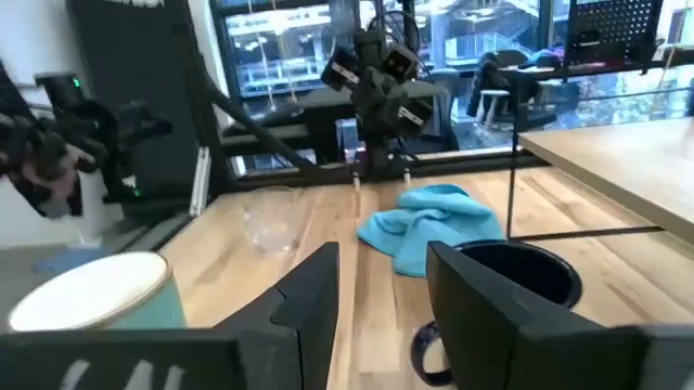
Along the camera's viewing axis, the point at (x=190, y=193) is 81.8 centimetres out.
The point at (x=181, y=250) lies at roughly 55.3 centimetres from the camera.
Looking through the camera, the point at (x=191, y=262) is about 51.5 centimetres away.
In this image, the depth of the point at (x=121, y=183) is roughly 82.6 centimetres.
Of the two, the point at (x=246, y=47) and the point at (x=479, y=290), the farther is the point at (x=246, y=47).
The segment joining the point at (x=246, y=47) and the point at (x=181, y=250) has a length of 342.6 centimetres.
